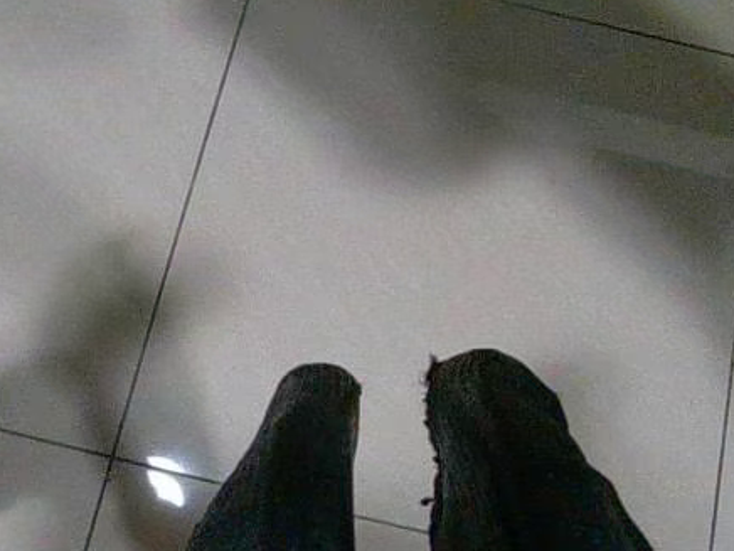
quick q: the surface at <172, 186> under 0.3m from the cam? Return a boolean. false
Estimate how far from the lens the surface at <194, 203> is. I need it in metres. 0.672m
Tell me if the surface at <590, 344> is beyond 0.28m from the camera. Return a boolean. true
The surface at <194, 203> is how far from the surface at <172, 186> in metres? 0.028m
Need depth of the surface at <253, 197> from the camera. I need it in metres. 0.678m
